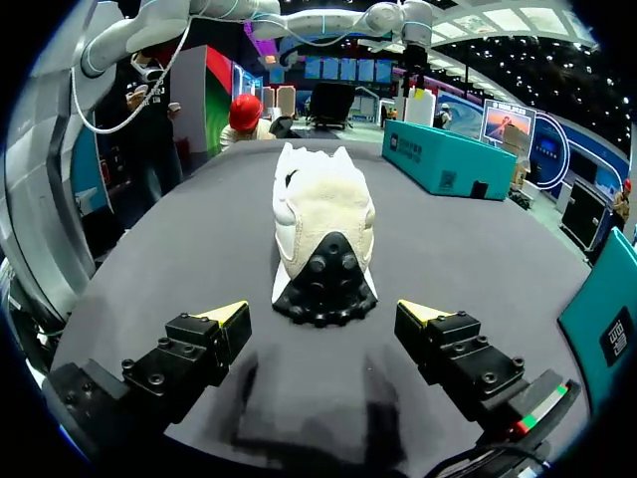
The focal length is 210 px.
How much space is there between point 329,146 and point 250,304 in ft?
2.495

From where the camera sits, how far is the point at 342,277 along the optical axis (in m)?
0.139

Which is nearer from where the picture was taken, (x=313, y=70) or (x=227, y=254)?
(x=227, y=254)

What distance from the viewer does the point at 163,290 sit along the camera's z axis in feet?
0.570

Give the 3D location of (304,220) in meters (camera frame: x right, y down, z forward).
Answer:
(-0.012, -0.006, 0.136)

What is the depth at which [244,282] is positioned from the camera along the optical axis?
200 mm

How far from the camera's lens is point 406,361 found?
132mm

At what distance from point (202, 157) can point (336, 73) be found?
494.6cm

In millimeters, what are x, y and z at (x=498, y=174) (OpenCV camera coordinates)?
(460, -142, 399)

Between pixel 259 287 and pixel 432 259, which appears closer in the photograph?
pixel 259 287

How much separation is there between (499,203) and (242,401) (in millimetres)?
659

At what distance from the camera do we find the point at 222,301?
17.6 cm

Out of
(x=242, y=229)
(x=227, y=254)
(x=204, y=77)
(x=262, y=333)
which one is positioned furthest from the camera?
(x=204, y=77)

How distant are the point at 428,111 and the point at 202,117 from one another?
6184 millimetres

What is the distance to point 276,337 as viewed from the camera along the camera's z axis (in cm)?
15.1

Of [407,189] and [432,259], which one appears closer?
[432,259]

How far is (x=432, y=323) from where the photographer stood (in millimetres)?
68

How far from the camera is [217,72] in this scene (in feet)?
11.729

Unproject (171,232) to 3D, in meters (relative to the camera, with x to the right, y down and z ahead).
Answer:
(-0.232, 0.005, 0.265)

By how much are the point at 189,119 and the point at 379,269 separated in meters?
5.272

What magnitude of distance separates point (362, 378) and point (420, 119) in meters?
6.900

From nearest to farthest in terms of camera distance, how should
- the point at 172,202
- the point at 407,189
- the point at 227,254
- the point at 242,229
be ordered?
the point at 227,254
the point at 242,229
the point at 172,202
the point at 407,189

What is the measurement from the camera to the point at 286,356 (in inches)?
5.42
